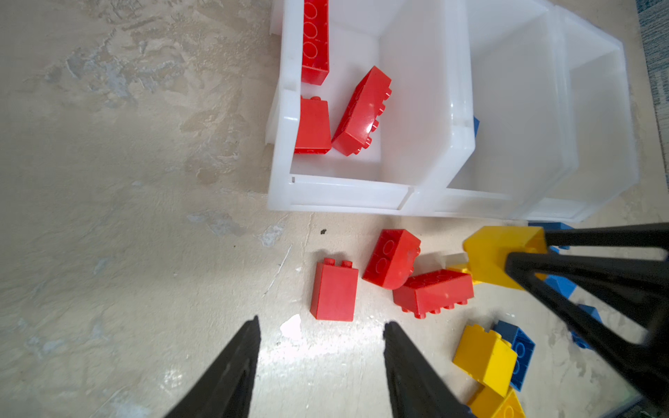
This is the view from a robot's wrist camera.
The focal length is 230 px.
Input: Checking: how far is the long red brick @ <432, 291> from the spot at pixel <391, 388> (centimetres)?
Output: 12.4 centimetres
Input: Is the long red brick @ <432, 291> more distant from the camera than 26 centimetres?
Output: no
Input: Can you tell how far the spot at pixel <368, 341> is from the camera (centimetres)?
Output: 20.3 centimetres
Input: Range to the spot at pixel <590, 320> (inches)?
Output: 5.0 inches
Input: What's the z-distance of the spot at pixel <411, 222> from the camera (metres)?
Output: 0.231 metres
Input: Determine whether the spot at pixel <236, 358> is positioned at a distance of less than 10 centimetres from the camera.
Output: yes
